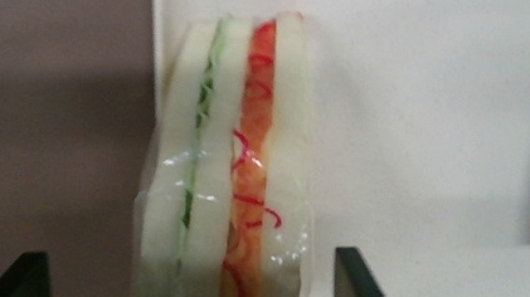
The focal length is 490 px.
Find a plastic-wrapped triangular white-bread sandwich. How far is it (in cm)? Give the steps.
Position in the image: (223, 208)
Opposite edges: (140, 196), (308, 208)
Apparent span = √((308 - 140)² + (208 - 196)²) = 168 px
Real span ≈ 5.1 cm
Depth = focal length · real span / apparent span = 490 · 5.1 / 168 = 14.9 cm
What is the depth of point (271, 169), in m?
0.156
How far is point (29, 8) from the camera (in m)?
0.210
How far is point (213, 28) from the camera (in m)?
0.206
